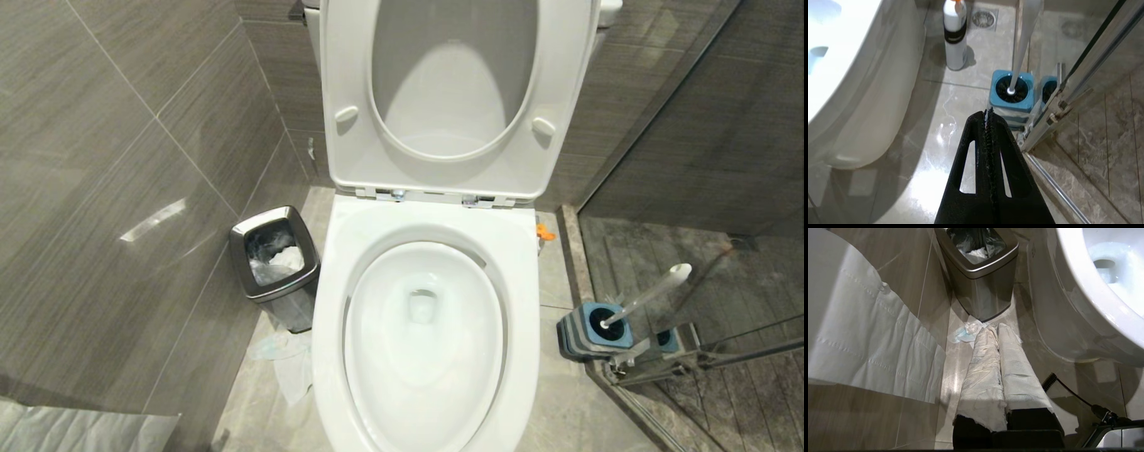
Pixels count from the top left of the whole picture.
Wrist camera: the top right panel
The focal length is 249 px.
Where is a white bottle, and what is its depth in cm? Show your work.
Position in the image: (955, 31)
Endpoints: (943, 32), (966, 31)
Size in the image = √((966 − 943)² + (32 − 31)²) = 23 px
True size ≈ 6.2 cm
Distance from the camera = focal length × true size ÷ size in the image = 249 × 6.2 ÷ 23 = 67.1 cm
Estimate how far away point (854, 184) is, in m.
0.700
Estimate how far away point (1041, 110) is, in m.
0.538
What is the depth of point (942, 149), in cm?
72.1
